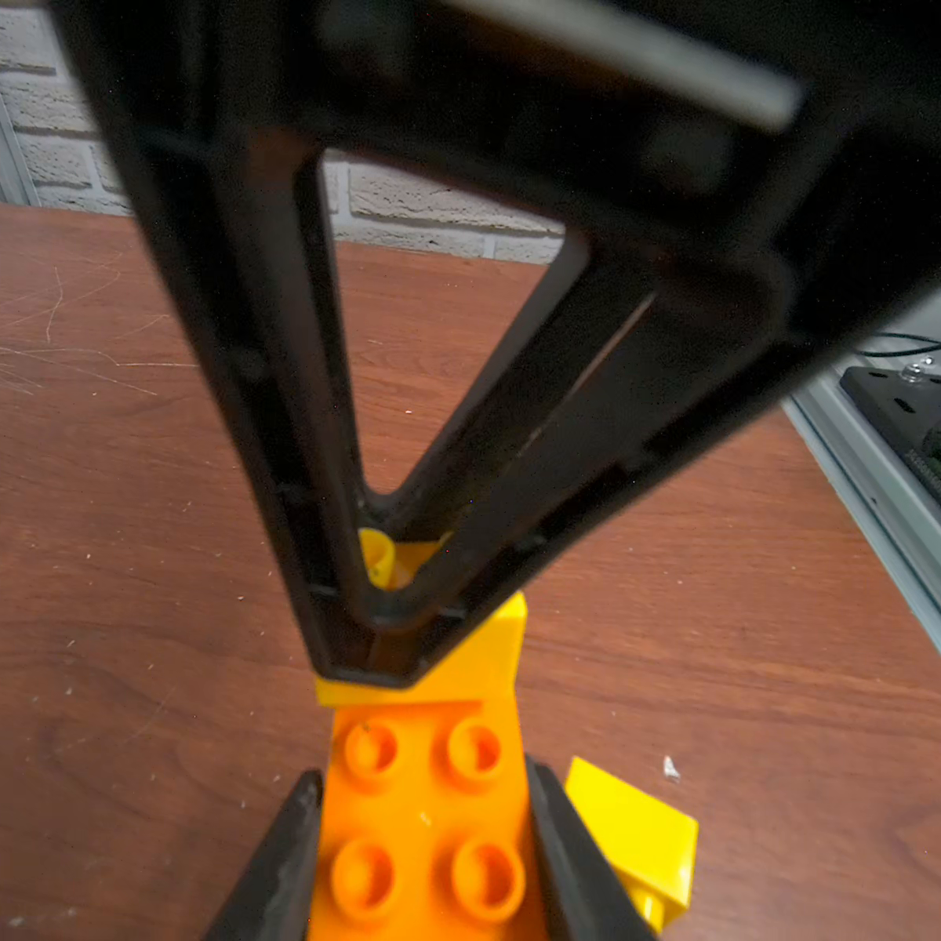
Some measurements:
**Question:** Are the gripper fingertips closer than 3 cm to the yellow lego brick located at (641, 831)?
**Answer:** no

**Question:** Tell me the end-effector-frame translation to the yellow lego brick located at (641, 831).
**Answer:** right by 4.8 cm; down by 3.2 cm; forward by 1.1 cm

